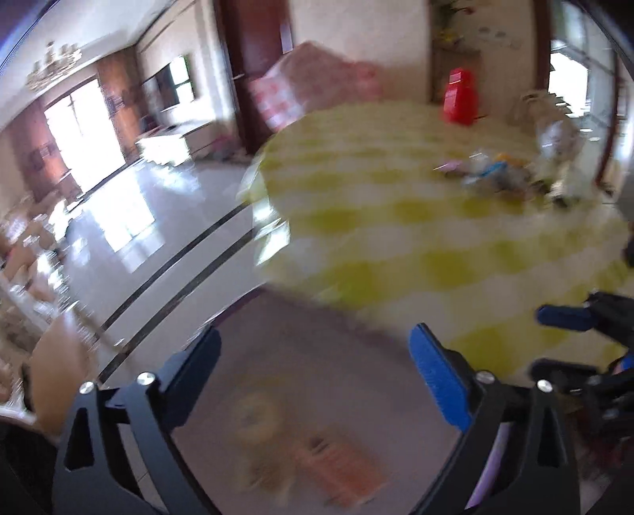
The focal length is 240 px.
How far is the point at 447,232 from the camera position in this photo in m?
0.284

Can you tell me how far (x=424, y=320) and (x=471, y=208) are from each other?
224 mm

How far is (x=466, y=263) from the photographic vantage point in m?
0.246

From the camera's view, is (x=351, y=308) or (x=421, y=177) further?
(x=421, y=177)

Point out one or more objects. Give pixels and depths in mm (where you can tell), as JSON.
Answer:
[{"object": "orange pack", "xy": [337, 464]}, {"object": "pink cover", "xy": [317, 75], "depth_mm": 1068}, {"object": "purple-tinted container", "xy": [317, 396]}]

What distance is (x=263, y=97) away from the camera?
1.076 meters

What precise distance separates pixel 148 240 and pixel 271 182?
1.846 meters

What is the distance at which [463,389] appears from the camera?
0.062m

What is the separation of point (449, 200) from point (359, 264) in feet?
0.666

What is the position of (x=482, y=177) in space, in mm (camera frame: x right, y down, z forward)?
(291, -146, 338)

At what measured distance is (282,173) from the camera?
1.410ft

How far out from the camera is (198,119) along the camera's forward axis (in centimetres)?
266.5

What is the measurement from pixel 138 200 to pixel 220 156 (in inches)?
45.88

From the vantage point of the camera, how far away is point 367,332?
21.5 centimetres

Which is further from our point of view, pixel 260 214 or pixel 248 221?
pixel 248 221

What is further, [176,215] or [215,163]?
[215,163]

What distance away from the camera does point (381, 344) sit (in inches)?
8.11

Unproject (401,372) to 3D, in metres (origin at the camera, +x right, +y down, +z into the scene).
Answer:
(0.078, 0.102, 0.197)
